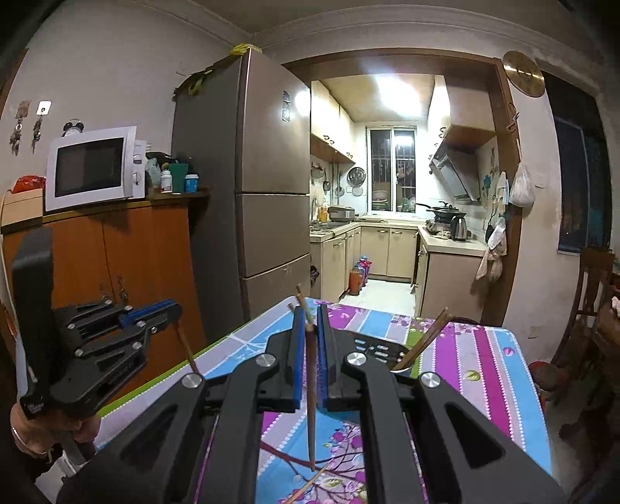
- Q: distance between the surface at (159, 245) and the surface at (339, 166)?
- My estimate is 3.124 m.
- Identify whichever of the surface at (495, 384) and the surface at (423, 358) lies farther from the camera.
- That would be the surface at (423, 358).
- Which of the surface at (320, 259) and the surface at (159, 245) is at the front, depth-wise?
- The surface at (159, 245) is closest.
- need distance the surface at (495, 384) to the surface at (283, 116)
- About 1.303 m.
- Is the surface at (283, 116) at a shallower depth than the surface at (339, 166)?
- yes
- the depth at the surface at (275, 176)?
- The surface at (275, 176) sits about 1.057 m away.
